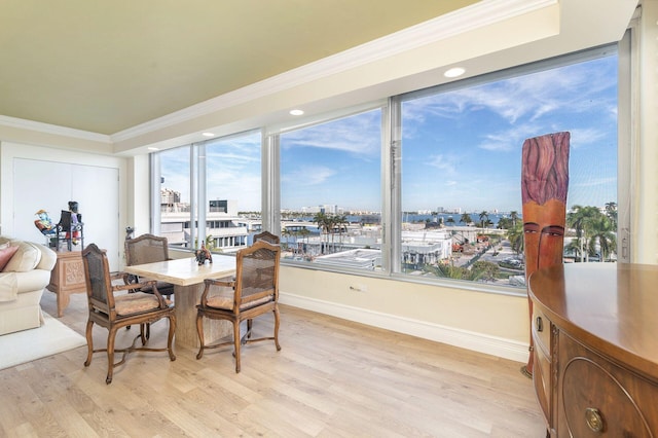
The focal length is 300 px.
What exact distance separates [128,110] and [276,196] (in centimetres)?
250

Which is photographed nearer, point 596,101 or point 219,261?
point 596,101

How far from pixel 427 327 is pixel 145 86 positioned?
414 cm

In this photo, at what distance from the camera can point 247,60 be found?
3.00 meters

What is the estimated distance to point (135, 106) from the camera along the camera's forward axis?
425 centimetres

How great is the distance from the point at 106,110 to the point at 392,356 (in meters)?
5.00

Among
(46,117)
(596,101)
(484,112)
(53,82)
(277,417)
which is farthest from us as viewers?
(46,117)

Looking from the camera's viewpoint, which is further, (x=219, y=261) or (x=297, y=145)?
(x=297, y=145)

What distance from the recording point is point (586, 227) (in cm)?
243

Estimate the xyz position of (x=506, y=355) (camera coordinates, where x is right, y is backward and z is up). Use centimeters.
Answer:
(150, -258, -115)

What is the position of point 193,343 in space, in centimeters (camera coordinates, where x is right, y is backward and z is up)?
(-126, -283, -116)

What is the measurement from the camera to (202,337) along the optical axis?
2.58m

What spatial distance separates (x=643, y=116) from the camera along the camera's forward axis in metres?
2.09

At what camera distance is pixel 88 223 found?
584cm

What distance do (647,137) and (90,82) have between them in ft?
17.1

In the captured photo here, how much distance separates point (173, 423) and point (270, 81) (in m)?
3.22

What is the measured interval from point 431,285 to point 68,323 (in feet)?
13.1

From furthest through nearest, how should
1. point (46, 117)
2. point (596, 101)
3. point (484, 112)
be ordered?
1. point (46, 117)
2. point (484, 112)
3. point (596, 101)

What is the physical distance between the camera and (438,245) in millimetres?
3121

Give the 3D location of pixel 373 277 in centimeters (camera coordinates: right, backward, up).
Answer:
(49, -336, -64)

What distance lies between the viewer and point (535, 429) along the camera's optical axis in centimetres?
175

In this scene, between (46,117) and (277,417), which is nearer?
(277,417)

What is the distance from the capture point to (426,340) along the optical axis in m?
2.94
